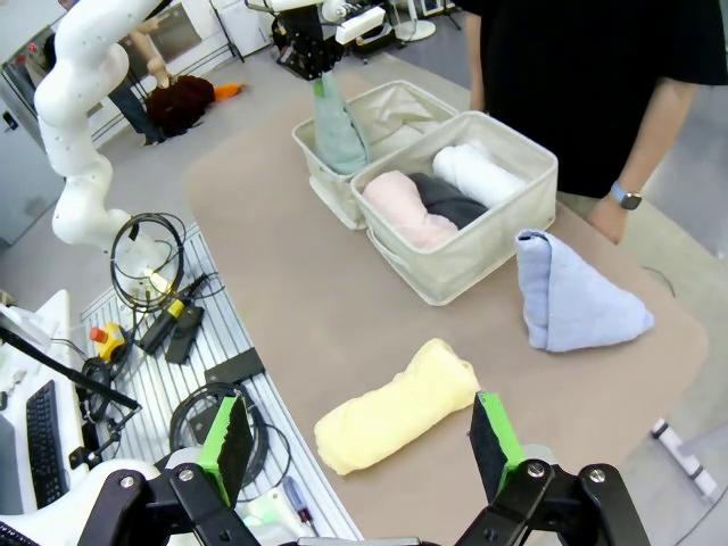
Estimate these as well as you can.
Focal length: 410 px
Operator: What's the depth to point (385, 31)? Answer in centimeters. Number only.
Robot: 292.0
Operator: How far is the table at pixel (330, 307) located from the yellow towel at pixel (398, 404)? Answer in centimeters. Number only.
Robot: 24.7
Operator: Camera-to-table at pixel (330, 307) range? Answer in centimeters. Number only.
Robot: 70.1
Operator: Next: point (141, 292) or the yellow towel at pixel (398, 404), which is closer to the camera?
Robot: yellow towel at pixel (398, 404)
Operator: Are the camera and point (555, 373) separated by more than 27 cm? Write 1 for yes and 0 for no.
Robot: 1
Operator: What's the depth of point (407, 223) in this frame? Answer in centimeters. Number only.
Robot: 62.4
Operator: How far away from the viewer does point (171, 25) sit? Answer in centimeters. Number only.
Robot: 315.6
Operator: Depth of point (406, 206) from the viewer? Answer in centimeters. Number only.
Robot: 63.4
